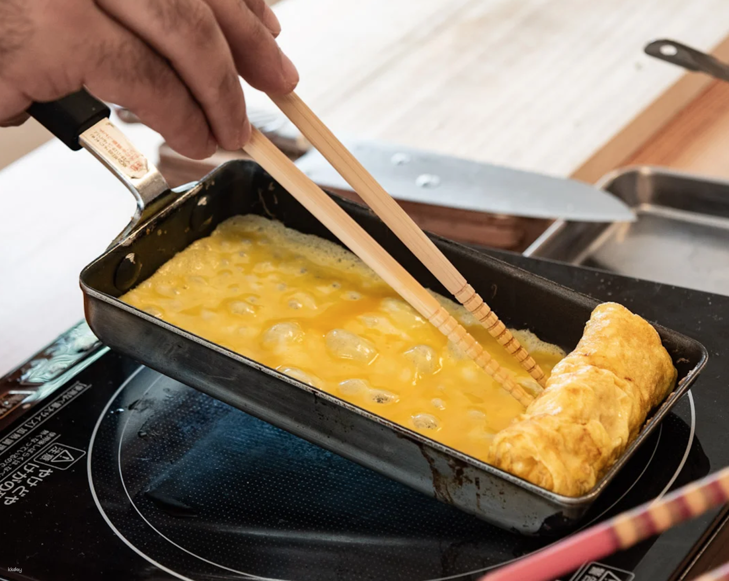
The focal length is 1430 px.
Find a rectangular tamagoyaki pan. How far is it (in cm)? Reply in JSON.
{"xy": [319, 406], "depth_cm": 44.5}
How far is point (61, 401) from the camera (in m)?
0.521
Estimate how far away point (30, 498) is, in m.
0.479
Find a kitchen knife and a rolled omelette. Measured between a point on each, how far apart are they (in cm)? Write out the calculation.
Kitchen knife: at (471, 183), depth ~ 64.9 cm
Rolled omelette: at (589, 405), depth ~ 43.6 cm
Offset across the image ~ 8.6 cm
Depth offset = 64.9 - 43.6 = 21.3 cm
Total distance = sqrt(offset across the image**2 + depth offset**2) = sqrt(8.6**2 + 21.3**2) = 23.0 cm
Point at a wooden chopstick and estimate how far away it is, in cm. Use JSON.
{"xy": [402, 226], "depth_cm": 48.2}
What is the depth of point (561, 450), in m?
0.423
